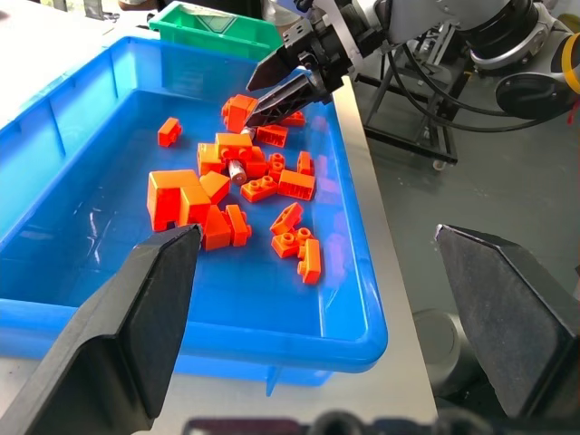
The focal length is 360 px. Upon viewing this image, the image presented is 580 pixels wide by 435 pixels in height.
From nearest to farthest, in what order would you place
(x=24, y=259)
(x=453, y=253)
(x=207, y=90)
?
(x=453, y=253) < (x=24, y=259) < (x=207, y=90)

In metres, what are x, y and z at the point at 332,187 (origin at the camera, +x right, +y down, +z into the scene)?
(0.033, -0.024, 0.278)

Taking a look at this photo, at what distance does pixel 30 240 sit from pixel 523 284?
0.259 meters

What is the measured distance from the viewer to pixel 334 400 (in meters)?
0.197

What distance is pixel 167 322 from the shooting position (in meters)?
0.078

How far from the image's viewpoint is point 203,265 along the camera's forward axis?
9.70 inches

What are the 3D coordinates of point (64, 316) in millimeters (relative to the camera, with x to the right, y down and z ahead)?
(-88, 39, 140)

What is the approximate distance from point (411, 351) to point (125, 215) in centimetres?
22.1

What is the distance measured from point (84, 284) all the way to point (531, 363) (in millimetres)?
225

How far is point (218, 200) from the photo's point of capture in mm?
296

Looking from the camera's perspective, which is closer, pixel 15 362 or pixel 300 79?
pixel 15 362

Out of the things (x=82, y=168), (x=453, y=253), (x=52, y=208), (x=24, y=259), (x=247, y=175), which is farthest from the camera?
(x=247, y=175)

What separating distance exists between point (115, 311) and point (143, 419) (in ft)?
0.082

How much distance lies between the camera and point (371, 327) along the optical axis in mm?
168

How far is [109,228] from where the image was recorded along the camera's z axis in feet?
0.822

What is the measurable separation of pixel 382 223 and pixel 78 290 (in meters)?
0.245

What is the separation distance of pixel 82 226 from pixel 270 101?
200mm

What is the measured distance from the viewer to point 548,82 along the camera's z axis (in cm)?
30.3

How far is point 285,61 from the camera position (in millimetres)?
354

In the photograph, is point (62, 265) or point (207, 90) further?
point (207, 90)

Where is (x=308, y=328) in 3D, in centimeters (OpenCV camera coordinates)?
(1.2, 7.0, 22.7)

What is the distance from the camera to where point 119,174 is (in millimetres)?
294
